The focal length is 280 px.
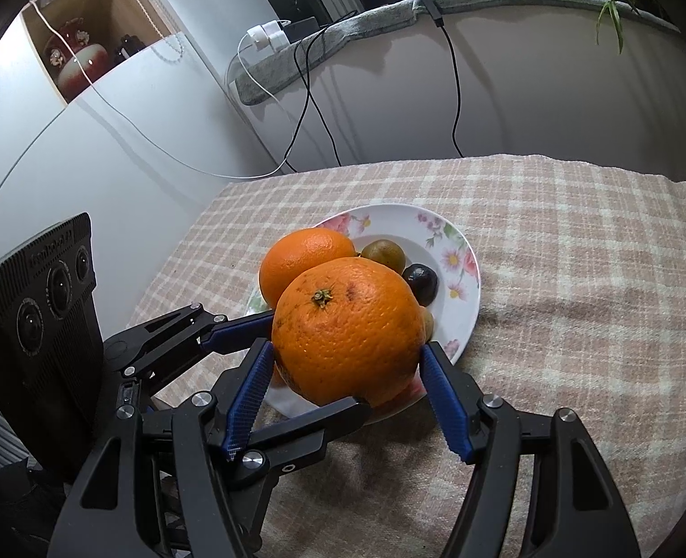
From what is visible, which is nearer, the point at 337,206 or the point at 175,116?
the point at 337,206

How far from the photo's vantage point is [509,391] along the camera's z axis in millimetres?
131

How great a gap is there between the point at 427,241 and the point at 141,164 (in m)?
0.532

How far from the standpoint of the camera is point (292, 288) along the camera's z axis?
12.6cm

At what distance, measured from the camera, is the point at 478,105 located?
0.329 meters

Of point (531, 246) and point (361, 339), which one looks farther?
point (531, 246)

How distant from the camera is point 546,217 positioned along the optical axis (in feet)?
0.607

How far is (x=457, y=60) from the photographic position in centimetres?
28.1

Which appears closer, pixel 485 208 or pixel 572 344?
pixel 572 344

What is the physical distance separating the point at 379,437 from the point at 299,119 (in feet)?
1.884

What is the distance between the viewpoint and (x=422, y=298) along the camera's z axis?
7.04 inches

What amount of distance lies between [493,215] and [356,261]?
0.519 ft

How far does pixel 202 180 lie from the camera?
1.706 ft

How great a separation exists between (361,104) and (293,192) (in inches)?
8.67

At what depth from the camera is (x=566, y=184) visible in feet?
0.629

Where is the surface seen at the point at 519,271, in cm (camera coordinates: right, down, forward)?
(12.8, -0.5, 17.3)

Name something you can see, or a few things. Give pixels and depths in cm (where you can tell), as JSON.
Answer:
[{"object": "orange", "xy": [346, 331], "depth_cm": 10.3}, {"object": "dark fruit", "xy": [421, 277], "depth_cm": 17.9}, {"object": "white cabinet", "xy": [71, 160]}, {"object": "plate", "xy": [463, 296], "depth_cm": 15.3}]

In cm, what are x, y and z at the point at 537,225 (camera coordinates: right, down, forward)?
(16.1, -4.4, 18.6)
